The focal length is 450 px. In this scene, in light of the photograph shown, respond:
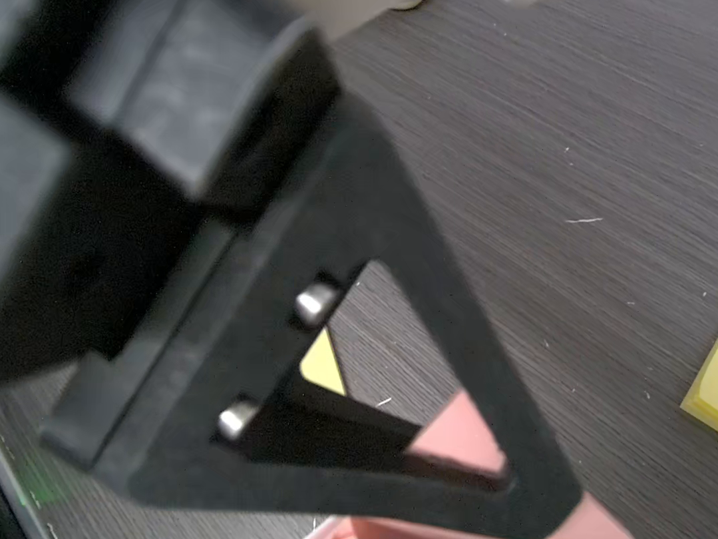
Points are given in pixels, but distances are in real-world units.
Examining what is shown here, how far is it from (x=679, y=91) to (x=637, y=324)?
173 mm

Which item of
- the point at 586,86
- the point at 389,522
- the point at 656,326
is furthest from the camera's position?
the point at 586,86

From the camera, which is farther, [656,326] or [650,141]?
[650,141]

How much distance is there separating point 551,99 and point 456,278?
0.320 meters

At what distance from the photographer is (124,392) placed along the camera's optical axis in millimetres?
68

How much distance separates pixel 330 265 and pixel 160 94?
2.7 centimetres

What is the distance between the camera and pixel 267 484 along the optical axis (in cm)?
7.4

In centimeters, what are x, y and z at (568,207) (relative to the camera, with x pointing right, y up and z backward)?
(14.3, 3.9, -29.2)

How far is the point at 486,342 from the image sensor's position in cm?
7.2

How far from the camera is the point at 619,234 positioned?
0.273 m

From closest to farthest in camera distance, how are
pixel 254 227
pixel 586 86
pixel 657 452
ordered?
pixel 254 227 < pixel 657 452 < pixel 586 86

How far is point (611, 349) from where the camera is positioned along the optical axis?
0.800 feet

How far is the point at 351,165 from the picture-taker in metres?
0.063

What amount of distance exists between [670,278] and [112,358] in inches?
11.44

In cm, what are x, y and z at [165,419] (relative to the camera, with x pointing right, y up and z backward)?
(-2.7, -2.0, -6.7)

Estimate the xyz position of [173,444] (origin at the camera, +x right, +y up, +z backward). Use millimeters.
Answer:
(-27, -24, -68)

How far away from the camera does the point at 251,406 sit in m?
0.071

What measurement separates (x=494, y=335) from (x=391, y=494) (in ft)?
0.107

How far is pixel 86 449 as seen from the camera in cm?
6.9

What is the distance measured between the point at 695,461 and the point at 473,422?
0.212 metres

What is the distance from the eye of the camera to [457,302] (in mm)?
70

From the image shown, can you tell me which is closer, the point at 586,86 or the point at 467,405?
the point at 467,405

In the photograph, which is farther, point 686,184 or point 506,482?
point 686,184
